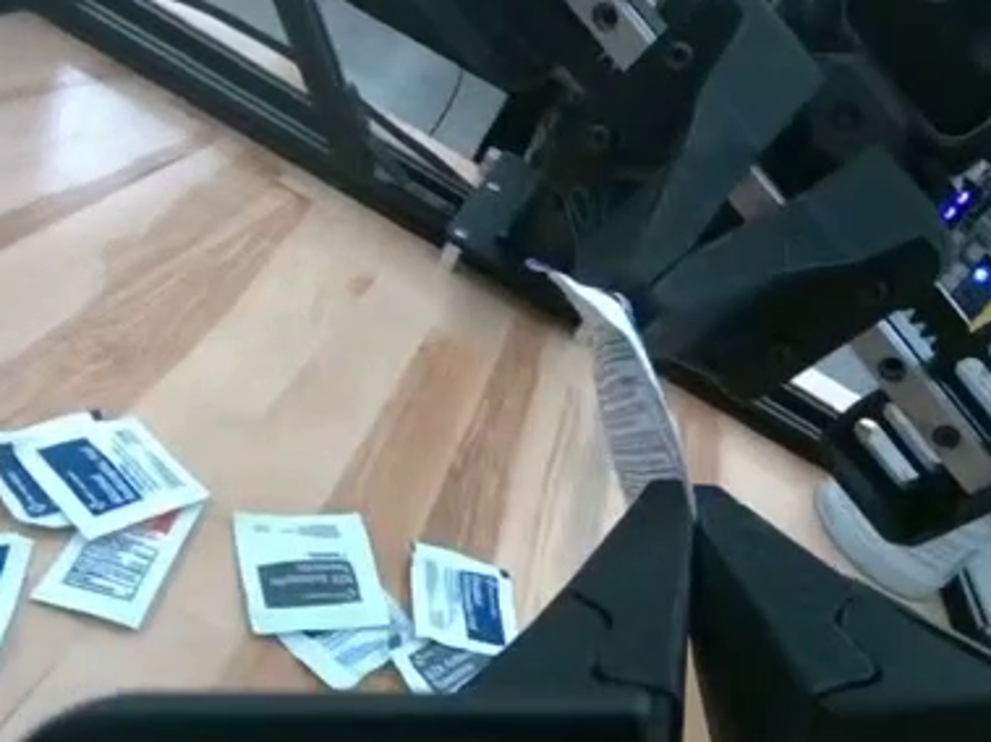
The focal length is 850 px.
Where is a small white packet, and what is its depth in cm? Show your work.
Pixel: (304, 552)
Edge pixels: (241, 574), (374, 565)
Size in pixels = √((374 - 241)² + (574 - 565)²) = 133 px
True size ≈ 5.1 cm
Depth = focal length · true size / size in pixels = 850 · 5.1 / 133 = 32.6 cm
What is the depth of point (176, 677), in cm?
27.5
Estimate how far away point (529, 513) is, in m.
0.433
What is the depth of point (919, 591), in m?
0.572
